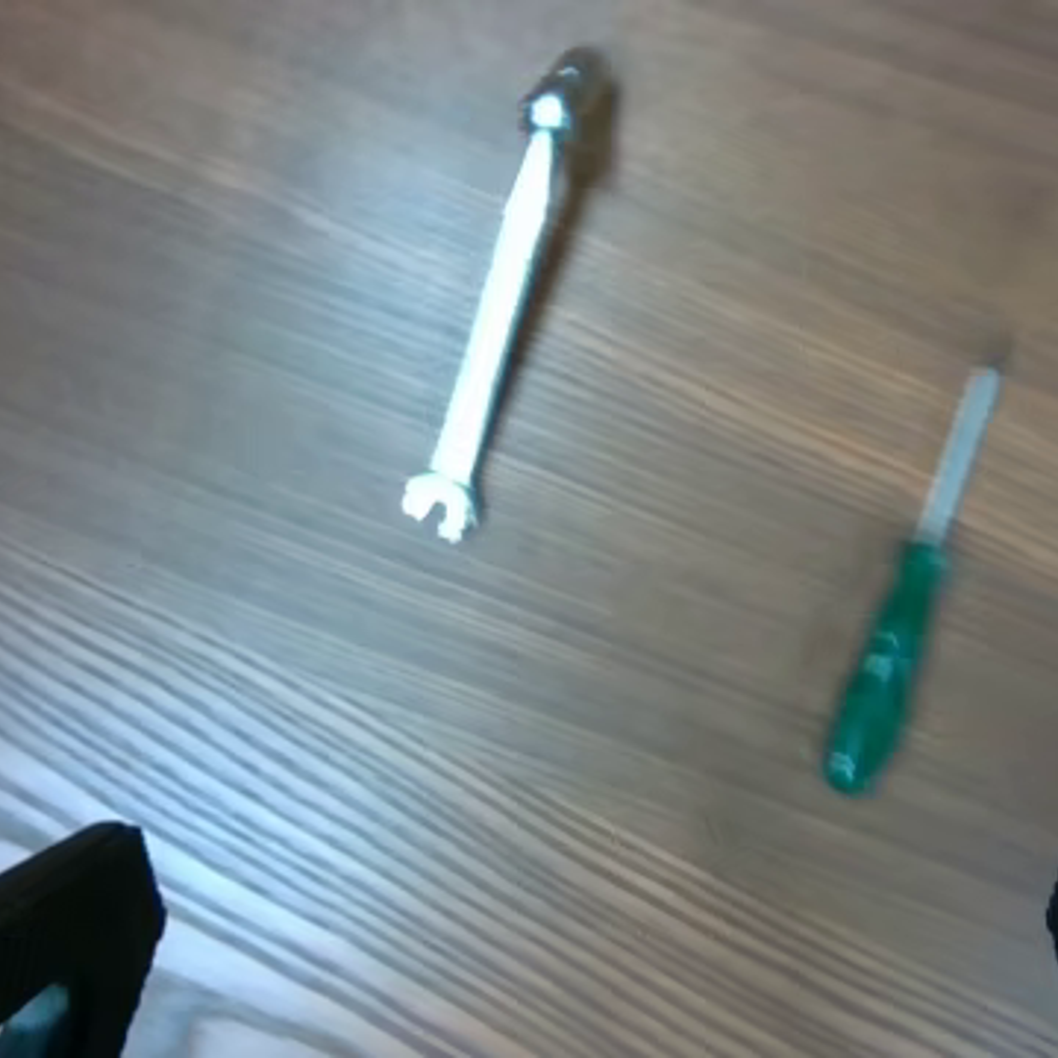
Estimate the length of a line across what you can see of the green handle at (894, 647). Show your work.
Physical size ≈ 7.3 cm
Opposite edges: (846, 793), (929, 545)
Apparent size = √((929 − 846)² + (793 − 545)²) = 262 px
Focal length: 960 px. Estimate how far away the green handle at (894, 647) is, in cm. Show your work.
Depth = focal length × physical size ÷ apparent size = 960 × 7.3 ÷ 262 = 26.7 cm
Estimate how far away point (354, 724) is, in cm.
29.3
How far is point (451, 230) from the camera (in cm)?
28.2
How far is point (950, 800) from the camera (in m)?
0.279
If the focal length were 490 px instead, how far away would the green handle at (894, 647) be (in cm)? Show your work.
Depth = focal length × physical size ÷ apparent size = 490 × 7.3 ÷ 262 = 13.7 cm
